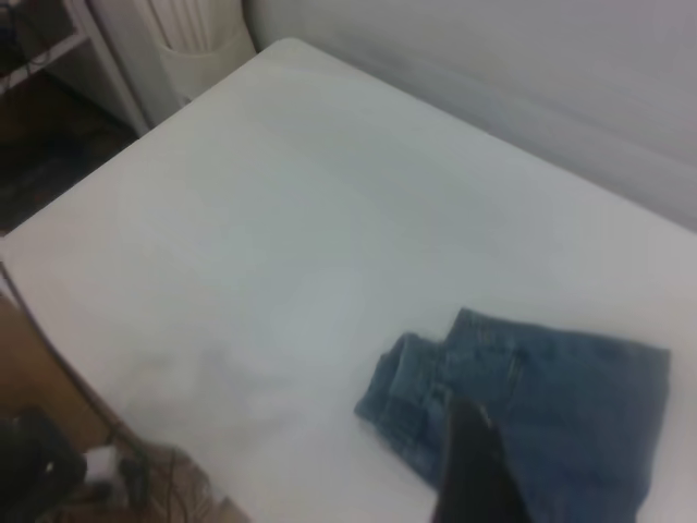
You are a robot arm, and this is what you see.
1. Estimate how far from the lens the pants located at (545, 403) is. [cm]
Around 66.6 centimeters.
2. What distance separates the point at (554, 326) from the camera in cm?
Somewhere near 72.4 centimeters.
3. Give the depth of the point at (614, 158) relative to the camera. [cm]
83.6 centimeters.
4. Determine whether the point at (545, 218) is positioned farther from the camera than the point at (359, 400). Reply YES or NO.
YES
